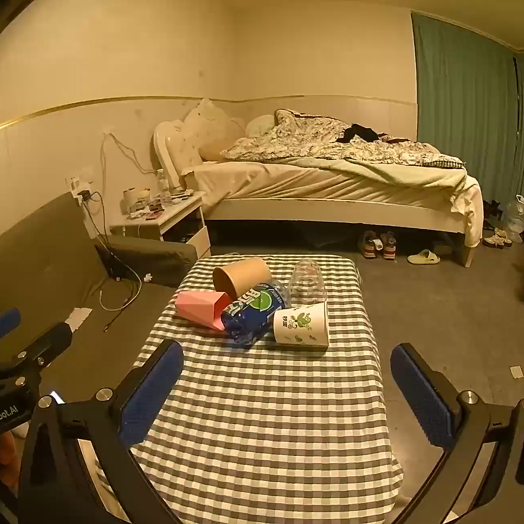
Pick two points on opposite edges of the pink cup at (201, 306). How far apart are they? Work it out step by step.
Physical size ≈ 6.0 cm
Edges: (198, 324), (204, 290)
Size in pixels = √((204 − 198)² + (324 − 290)²) = 35 px
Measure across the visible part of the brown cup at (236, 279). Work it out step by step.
Physical size ≈ 11.5 cm
Edges: (214, 287), (269, 270)
Size in pixels = √((269 − 214)² + (287 − 270)²) = 58 px
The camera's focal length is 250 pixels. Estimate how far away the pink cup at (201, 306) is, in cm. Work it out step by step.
Distance = focal length × physical size ÷ size in pixels = 250 × 6.0 ÷ 35 = 42.9 cm
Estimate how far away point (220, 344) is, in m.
0.394
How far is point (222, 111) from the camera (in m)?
2.019
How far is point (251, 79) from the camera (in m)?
2.212
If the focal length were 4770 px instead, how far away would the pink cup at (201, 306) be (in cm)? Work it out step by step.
Distance = focal length × physical size ÷ size in pixels = 4770 × 6.0 ÷ 35 = 817.7 cm
